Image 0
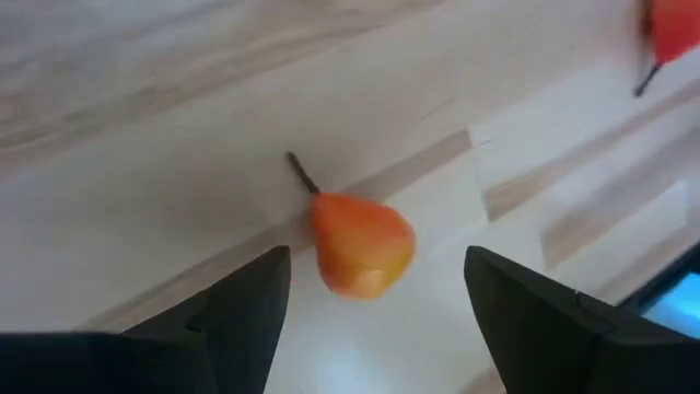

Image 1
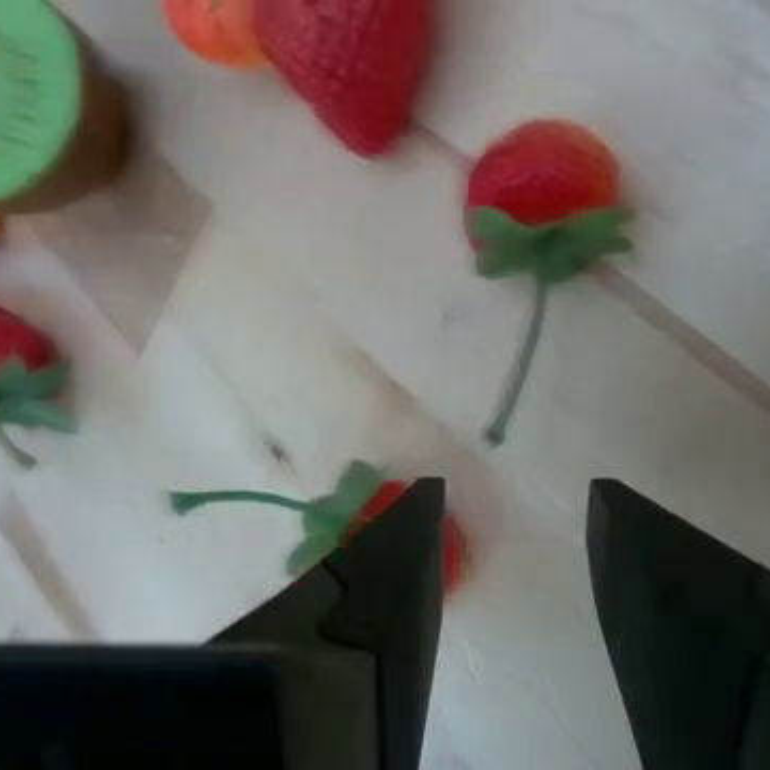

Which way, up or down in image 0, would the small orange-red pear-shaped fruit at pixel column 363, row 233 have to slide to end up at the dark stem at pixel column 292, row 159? up
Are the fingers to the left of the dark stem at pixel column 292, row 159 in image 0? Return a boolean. False
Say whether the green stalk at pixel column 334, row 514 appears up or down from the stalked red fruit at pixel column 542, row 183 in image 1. down
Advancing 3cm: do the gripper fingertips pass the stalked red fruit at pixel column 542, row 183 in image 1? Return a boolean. True
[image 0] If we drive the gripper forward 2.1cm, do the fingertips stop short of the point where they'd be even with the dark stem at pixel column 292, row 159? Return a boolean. False
